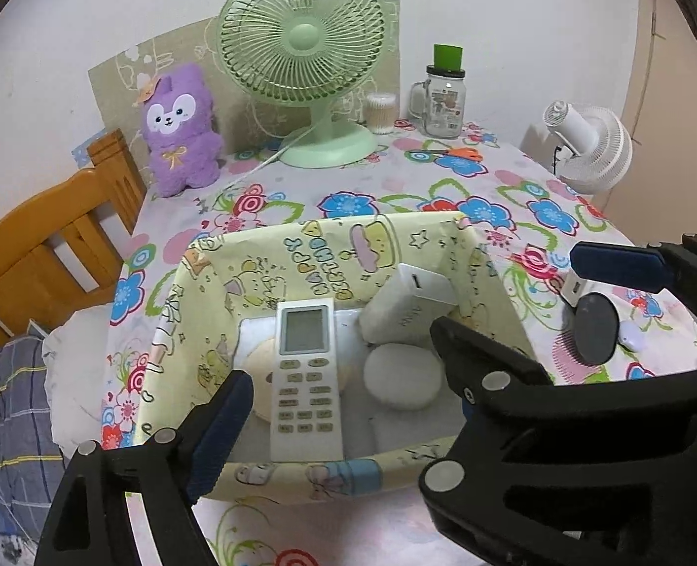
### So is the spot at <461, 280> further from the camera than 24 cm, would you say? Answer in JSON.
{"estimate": false}

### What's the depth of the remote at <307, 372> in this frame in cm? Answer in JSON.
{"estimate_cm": 18.6}

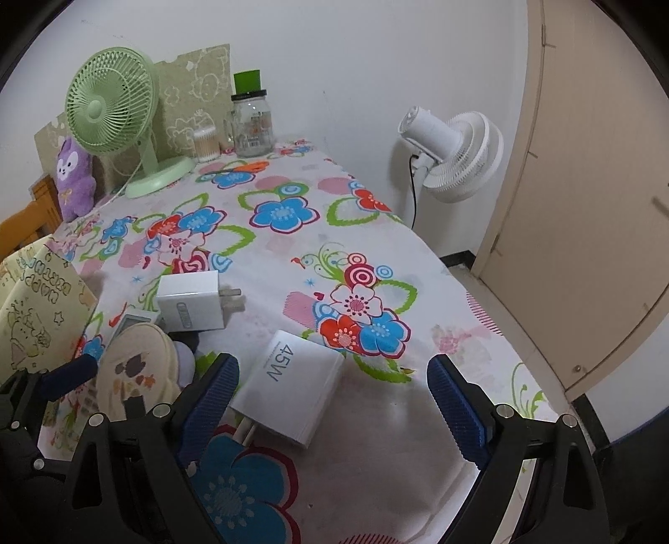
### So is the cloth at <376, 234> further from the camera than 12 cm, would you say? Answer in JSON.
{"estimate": true}

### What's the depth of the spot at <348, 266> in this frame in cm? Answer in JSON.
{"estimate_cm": 22.4}

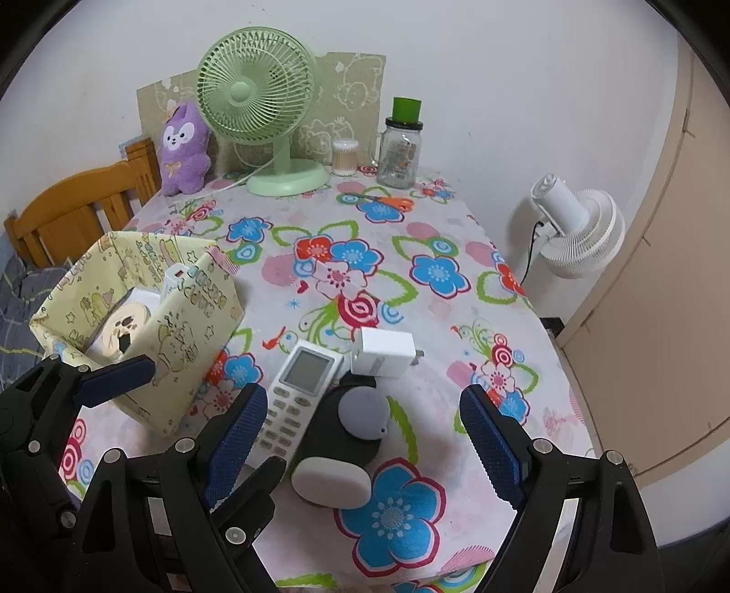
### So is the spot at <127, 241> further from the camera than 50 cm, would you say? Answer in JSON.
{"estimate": false}

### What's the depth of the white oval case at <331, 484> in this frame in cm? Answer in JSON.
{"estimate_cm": 15.4}

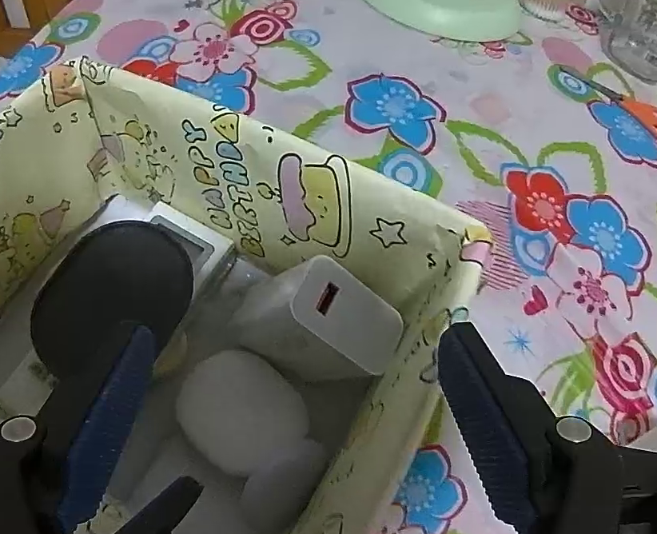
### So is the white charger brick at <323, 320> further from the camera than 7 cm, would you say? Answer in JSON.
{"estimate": true}

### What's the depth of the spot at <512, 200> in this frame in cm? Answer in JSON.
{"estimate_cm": 29.6}

